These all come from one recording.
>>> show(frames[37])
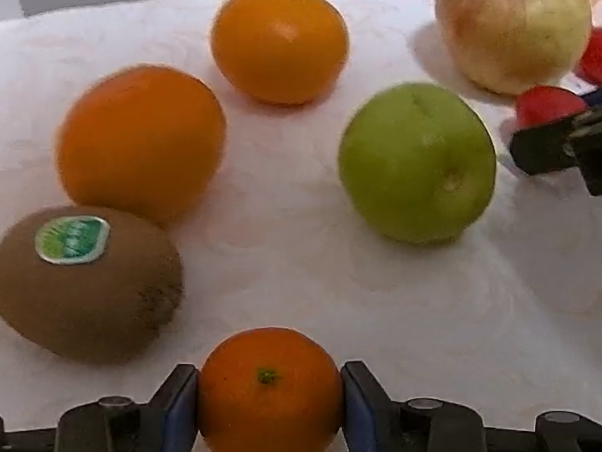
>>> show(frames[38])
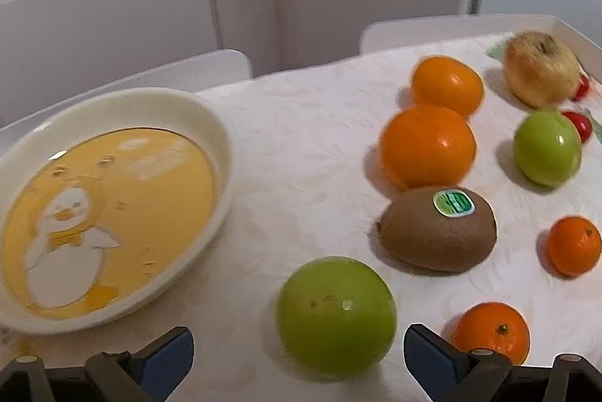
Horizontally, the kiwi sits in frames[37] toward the left.
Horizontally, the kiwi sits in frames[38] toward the right.
